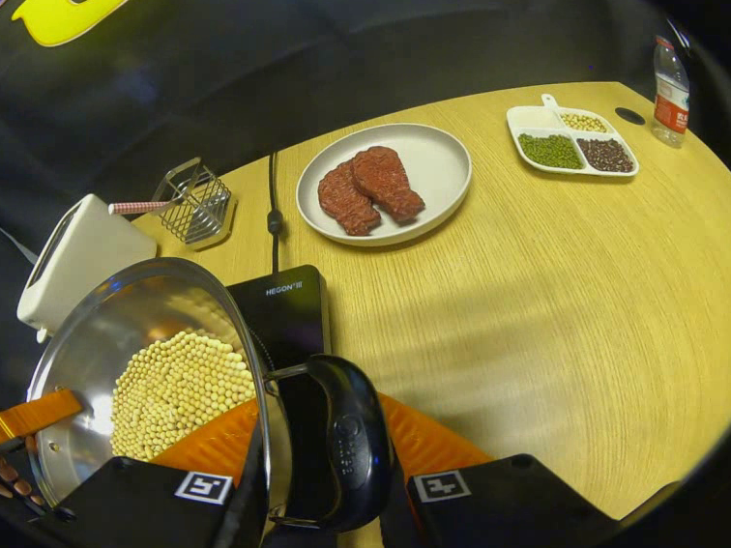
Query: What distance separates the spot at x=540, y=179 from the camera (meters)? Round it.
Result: It's about 0.30 m away.
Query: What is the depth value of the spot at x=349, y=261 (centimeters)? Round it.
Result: Depth: 32 cm.
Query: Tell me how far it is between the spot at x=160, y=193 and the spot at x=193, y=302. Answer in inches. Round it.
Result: About 11 in, straight-line.
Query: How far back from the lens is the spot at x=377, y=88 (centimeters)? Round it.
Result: The depth is 43 cm.
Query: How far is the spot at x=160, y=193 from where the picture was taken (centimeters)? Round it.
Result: Maybe 35 cm.
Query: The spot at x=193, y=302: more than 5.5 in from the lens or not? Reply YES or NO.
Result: YES
